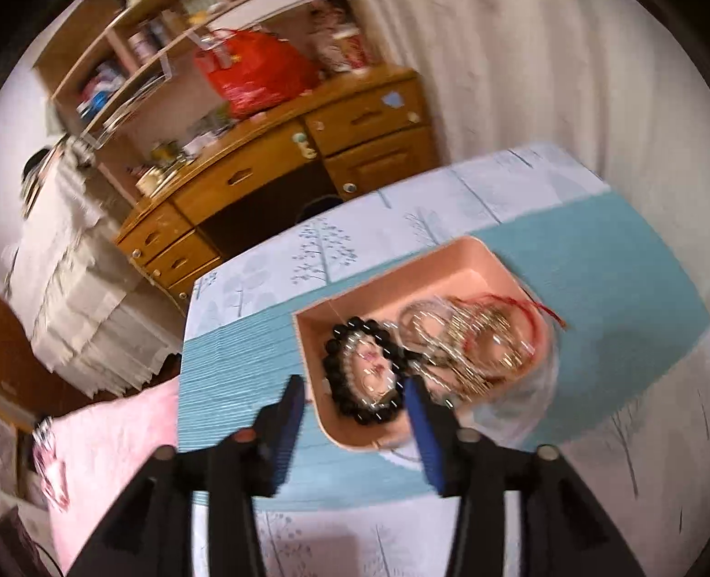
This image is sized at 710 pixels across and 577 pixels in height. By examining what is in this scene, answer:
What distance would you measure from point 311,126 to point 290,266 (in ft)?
1.789

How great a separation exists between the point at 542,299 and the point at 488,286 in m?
0.056

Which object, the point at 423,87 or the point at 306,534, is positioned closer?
the point at 306,534

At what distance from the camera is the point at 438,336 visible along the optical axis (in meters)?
0.209

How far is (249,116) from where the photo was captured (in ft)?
2.656

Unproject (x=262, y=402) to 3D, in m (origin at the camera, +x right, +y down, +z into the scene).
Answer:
(-0.096, 0.116, 0.260)

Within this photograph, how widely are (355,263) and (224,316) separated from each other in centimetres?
19.6

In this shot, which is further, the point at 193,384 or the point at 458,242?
the point at 193,384

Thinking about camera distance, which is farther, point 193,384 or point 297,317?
point 193,384

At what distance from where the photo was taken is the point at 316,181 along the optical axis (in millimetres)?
882

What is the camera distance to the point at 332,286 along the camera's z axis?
1.034 feet

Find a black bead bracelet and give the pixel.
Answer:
[366, 369]

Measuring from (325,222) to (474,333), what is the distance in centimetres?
26.3

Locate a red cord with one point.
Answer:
[523,305]

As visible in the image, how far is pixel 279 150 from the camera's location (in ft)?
2.393

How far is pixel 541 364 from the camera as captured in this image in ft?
0.619

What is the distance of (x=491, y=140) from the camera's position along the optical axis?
0.472 metres

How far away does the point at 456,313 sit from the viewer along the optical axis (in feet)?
0.715

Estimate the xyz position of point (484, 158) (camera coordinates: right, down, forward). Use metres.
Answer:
(0.196, -0.202, 0.362)
